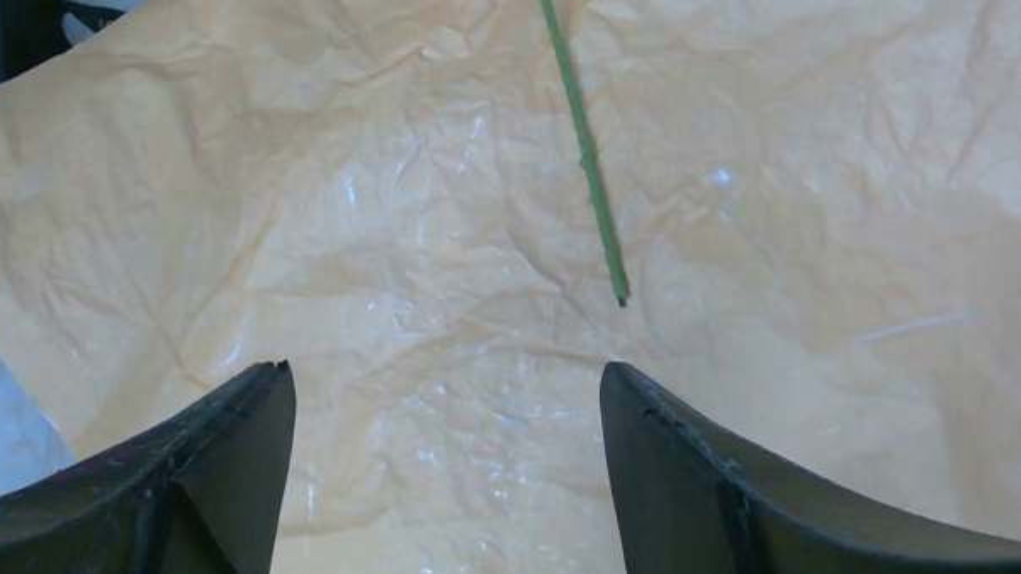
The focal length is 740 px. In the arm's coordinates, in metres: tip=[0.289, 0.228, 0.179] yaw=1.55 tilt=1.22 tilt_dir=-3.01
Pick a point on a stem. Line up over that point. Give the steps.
Stem: pixel (597, 185)
Going straight down, the gripper lands at: (597, 447)
Error right in the image ≈ 0.008 m
Error up in the image ≈ 0.107 m
Image right, in the arm's axes = (cos(yaw), sin(yaw)) = (cos(1.55), sin(1.55)) = (0.021, 1.000)
Image up, in the arm's axes = (-sin(yaw), cos(yaw)) = (-1.000, 0.021)
Move = error right × image right + error up × image up = 0.008 × (0.021, 1.000) + 0.107 × (-1.000, 0.021) = (-0.107, 0.010) m
Target = tip + move = (0.289, 0.228) + (-0.107, 0.010) = (0.182, 0.238) m
Length of the move = √((-0.107)² + 0.010²) = 0.107 m
Lined up already (within 0.02 m)? 0.107 ≥ 0.02, so no
